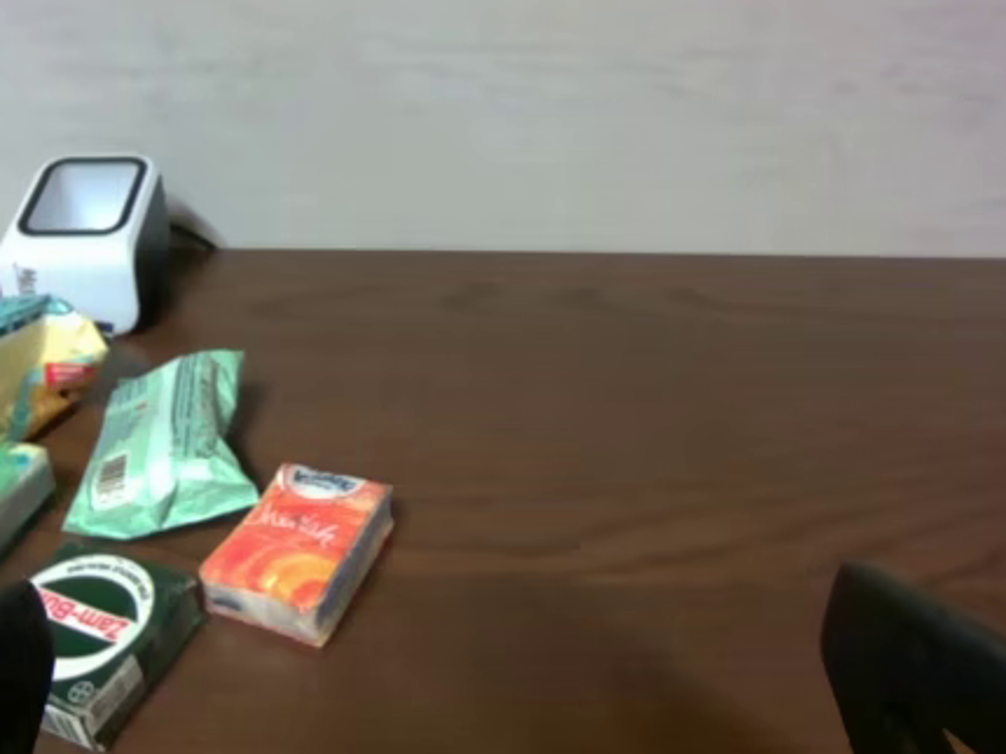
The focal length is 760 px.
The physical width of the orange-and-white plastic packet at (286, 567) comes out to 0.052 m.
Weighing the orange-and-white plastic packet at (286, 567) against the mint-green packet at (167, 481) for camera distance, the nearer is the orange-and-white plastic packet.
